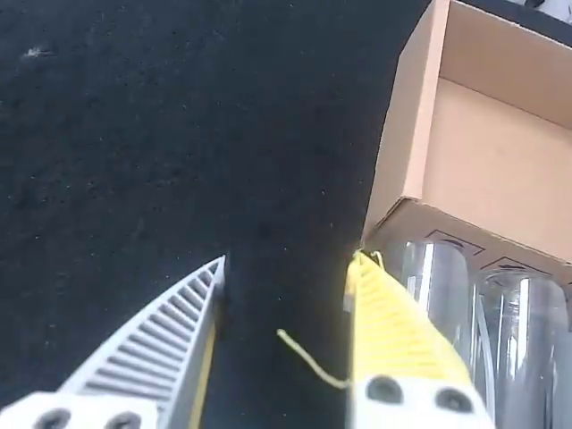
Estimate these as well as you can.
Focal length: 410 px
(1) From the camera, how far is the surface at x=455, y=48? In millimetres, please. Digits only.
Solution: 259
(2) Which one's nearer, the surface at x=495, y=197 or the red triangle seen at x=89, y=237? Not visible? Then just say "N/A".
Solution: N/A
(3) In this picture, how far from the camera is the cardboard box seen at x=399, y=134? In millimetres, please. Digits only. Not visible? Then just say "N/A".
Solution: 210
